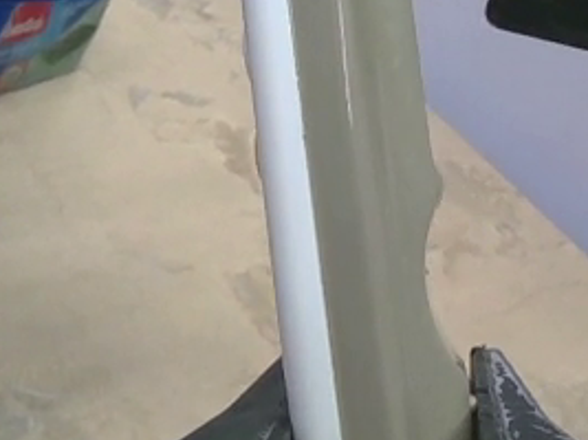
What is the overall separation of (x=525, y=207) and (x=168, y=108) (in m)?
0.347

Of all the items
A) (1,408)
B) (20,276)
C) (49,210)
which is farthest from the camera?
(49,210)

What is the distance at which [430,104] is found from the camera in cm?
87.9

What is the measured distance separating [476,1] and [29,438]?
61.3 centimetres

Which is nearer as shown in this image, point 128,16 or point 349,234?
point 349,234

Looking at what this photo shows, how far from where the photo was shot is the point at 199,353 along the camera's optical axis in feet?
1.514

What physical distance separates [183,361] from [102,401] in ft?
0.172

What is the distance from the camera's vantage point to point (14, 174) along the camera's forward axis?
49.6 centimetres

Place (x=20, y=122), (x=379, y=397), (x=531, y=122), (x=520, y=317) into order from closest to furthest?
(x=379, y=397), (x=20, y=122), (x=520, y=317), (x=531, y=122)

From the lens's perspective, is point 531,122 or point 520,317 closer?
point 520,317

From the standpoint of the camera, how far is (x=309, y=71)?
0.335 feet

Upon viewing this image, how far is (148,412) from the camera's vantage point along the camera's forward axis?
419 mm

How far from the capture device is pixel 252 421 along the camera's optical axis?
0.352ft

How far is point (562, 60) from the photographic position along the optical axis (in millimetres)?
786

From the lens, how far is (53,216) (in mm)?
487

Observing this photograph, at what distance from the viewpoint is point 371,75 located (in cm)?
10.4

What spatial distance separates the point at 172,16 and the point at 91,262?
1.004ft

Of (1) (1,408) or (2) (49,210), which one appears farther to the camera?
(2) (49,210)

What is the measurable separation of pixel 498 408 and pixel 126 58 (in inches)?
22.30

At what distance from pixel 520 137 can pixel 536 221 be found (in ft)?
0.327

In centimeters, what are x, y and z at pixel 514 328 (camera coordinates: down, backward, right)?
(8.1, -61.9, 16.3)

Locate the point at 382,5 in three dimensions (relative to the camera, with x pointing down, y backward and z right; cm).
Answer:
(-2.7, -10.7, 1.1)

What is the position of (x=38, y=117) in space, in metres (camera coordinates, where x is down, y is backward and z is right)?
(-0.061, -0.542, -0.148)
